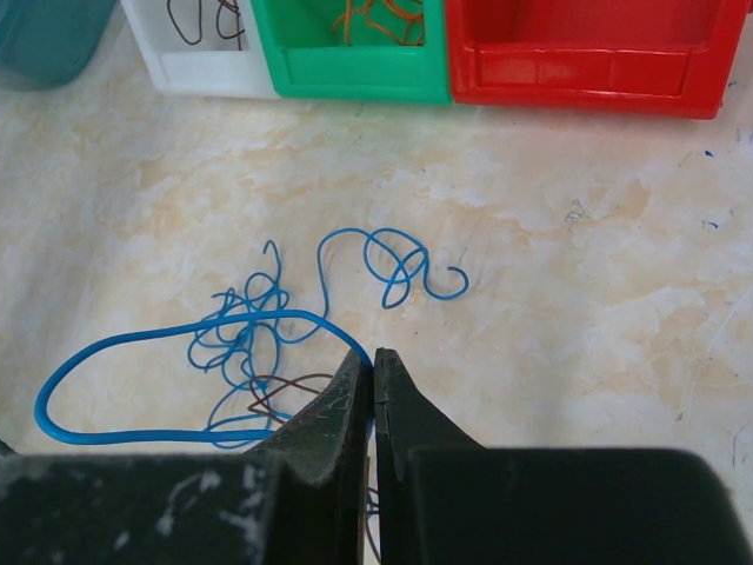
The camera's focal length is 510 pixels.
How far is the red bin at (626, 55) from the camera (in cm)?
21.3
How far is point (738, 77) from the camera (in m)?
0.232
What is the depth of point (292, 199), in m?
0.333
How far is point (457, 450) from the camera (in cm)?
3.4
